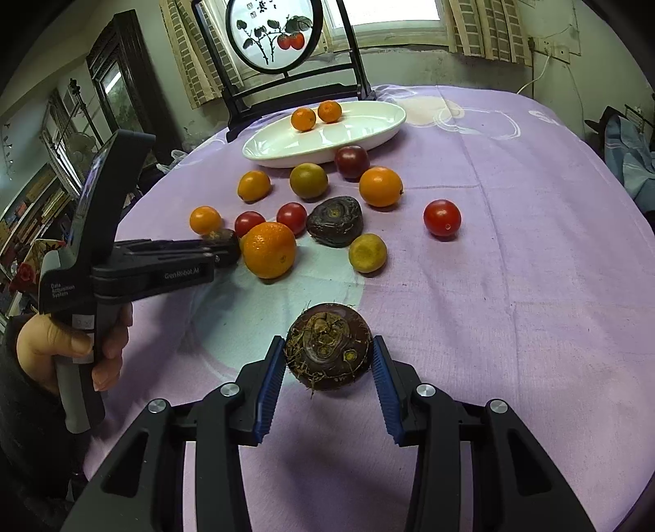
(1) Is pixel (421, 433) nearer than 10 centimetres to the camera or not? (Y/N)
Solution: Y
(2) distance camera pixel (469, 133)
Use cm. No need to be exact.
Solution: Roughly 27 centimetres
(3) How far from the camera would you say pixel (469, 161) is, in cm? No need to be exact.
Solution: Roughly 24 centimetres
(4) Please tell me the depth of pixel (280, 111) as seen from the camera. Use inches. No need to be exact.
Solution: Roughly 21 inches
